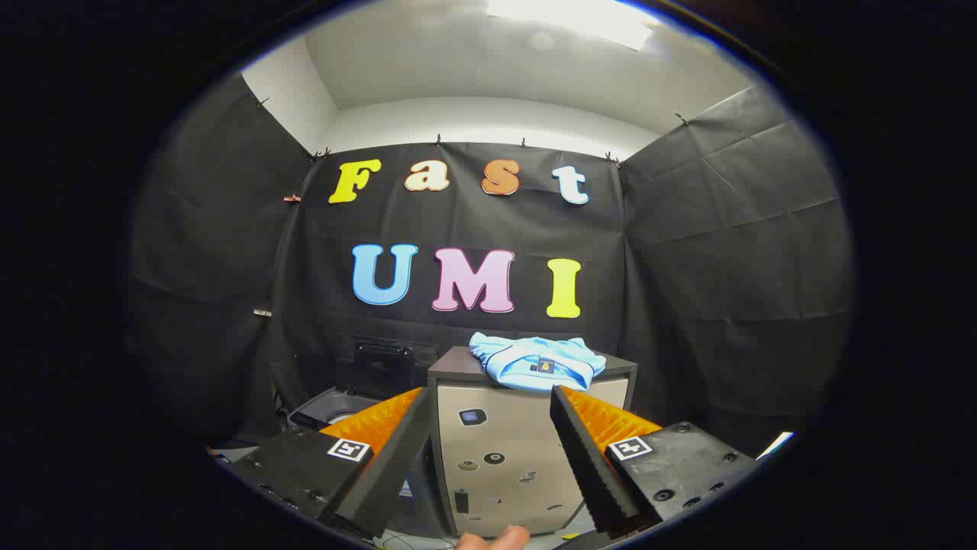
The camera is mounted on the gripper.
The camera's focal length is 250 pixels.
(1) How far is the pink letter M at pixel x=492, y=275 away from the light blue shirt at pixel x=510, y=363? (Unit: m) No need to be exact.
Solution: 0.74 m
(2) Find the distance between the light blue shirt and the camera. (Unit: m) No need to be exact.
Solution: 0.38 m
